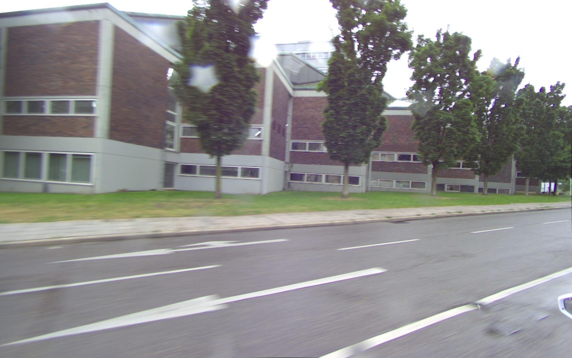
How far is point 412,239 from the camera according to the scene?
25.4 ft

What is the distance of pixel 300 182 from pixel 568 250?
21.7 meters

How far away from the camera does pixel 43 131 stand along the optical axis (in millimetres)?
16472

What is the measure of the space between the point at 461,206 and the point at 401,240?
11.7 m

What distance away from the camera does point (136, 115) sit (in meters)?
18.3

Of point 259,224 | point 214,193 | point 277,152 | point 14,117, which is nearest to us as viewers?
point 259,224

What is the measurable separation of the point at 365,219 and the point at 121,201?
9.69 meters

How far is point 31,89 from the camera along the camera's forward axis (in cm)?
1669

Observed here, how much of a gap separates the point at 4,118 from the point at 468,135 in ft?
108

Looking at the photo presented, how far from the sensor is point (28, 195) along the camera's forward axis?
11.1 meters

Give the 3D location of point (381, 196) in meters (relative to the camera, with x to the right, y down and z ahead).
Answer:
(6.41, 0.99, 20.14)

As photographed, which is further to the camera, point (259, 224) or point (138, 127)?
point (138, 127)

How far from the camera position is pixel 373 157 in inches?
1308

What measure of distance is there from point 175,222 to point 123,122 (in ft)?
38.0

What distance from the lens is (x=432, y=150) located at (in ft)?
82.2

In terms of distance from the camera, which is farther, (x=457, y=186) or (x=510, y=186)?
(x=510, y=186)

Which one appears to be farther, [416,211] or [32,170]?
[32,170]

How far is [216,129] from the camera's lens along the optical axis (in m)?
14.7

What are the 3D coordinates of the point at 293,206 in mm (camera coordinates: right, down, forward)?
(213, 1076, 13089)

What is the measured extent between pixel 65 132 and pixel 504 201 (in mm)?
29305

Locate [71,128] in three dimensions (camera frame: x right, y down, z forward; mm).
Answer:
(-11973, -2811, 16222)

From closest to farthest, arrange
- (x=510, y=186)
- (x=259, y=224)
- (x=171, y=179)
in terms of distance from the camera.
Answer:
(x=259, y=224)
(x=171, y=179)
(x=510, y=186)

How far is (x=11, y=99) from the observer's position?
1756 centimetres
